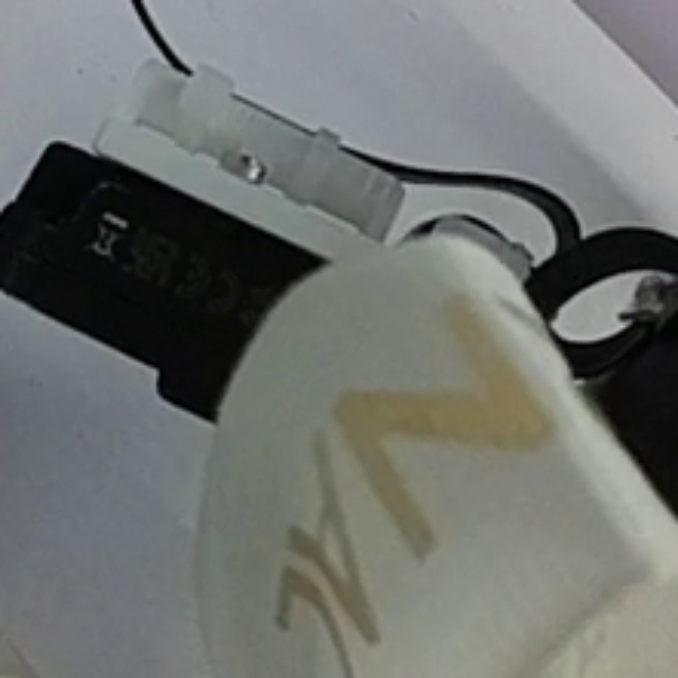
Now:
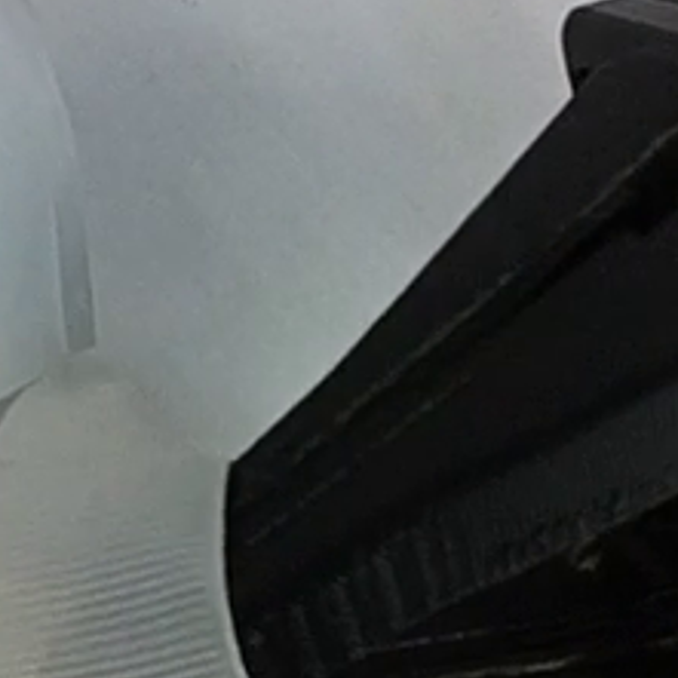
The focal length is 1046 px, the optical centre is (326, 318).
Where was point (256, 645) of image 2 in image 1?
moved
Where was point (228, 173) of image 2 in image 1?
[91, 518]
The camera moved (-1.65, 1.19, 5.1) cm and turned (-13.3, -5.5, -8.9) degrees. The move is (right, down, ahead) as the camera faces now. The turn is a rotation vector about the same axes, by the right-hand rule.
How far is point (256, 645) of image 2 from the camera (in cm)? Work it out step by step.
Match in image 1: it moved, so can't triangulate
Estimated depth: about 7.4 cm
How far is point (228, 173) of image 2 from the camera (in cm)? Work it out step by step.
Match in image 1: (91, 518)
Lens distortion: too large to triangulate
Estimated depth: about 21.7 cm
